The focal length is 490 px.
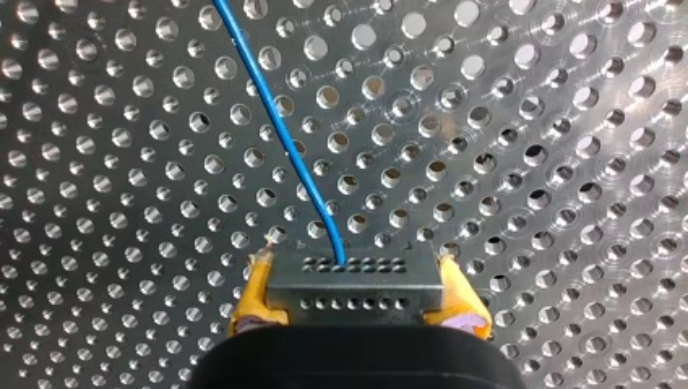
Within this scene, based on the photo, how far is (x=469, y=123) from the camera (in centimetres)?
20.2

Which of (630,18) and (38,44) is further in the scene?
(38,44)

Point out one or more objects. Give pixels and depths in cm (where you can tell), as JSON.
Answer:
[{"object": "blue cable", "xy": [276, 122]}, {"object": "grey connector", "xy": [354, 284], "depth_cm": 11.4}]

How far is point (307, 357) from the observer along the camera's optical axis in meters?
0.078

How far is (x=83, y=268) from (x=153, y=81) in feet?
0.380

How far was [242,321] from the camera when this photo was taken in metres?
0.115

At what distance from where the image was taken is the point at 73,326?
28.8 cm

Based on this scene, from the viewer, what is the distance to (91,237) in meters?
0.255

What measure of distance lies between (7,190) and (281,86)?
0.159 metres

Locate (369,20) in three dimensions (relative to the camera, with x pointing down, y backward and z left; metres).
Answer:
(-0.074, -0.191, -0.009)

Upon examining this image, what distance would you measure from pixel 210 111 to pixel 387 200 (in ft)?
0.289

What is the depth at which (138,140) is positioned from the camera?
228 mm

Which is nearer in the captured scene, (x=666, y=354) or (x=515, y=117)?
(x=515, y=117)

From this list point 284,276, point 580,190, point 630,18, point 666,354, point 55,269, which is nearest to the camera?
point 284,276

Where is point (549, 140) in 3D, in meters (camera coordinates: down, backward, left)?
(-0.028, -0.200, -0.083)

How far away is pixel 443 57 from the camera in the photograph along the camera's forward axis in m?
0.193

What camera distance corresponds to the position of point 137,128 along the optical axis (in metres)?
0.226

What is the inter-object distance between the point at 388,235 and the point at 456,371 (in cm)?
15.4
